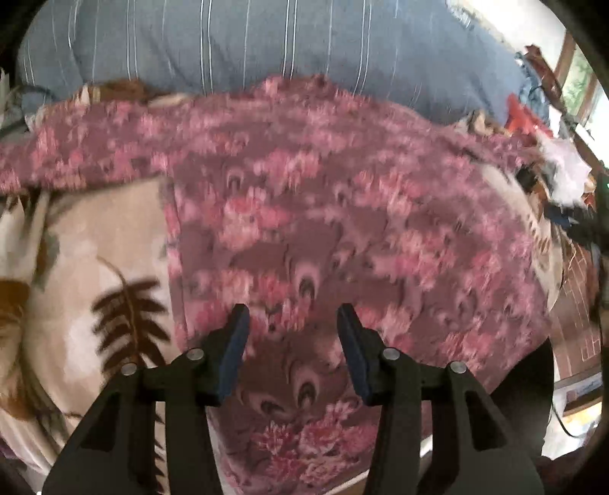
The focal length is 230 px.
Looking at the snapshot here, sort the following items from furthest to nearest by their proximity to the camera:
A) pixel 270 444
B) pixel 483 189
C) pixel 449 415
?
pixel 483 189 → pixel 270 444 → pixel 449 415

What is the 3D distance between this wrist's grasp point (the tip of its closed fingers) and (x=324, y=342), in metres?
0.029

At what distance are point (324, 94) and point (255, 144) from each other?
22.7 centimetres

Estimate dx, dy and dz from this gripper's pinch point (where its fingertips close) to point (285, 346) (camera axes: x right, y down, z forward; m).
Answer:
(-0.006, 0.022, 0.001)

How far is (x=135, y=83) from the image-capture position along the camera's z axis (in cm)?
23.0

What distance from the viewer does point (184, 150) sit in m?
0.203

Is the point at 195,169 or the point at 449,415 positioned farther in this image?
the point at 195,169

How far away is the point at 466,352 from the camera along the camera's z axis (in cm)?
13.4

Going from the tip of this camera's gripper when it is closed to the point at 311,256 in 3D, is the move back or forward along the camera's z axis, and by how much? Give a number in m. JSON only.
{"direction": "forward", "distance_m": 0.031}

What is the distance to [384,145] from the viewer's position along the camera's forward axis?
0.268 meters

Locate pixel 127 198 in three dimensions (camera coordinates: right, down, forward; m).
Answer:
(-0.158, -0.049, 0.174)

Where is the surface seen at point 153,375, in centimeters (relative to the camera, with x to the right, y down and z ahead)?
(-5.2, 4.6, 6.5)

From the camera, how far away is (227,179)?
0.622 feet

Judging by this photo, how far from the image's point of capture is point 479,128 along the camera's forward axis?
426 mm

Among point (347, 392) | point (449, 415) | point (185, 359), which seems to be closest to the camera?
point (449, 415)

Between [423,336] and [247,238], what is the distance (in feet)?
0.480

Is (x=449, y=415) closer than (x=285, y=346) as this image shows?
Yes

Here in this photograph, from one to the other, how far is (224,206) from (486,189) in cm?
38.2

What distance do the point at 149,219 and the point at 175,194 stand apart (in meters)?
0.033

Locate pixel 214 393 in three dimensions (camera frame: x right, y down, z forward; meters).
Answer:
(-0.025, 0.045, 0.060)

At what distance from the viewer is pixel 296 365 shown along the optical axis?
4.98 inches

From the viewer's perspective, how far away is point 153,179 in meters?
0.191

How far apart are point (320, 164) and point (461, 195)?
0.628ft

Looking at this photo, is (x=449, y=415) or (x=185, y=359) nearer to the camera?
(x=449, y=415)

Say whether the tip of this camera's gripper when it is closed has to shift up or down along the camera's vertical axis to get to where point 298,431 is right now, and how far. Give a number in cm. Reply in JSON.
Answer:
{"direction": "down", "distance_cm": 6.9}

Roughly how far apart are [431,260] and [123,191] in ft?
0.963

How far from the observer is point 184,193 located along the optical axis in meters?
0.181
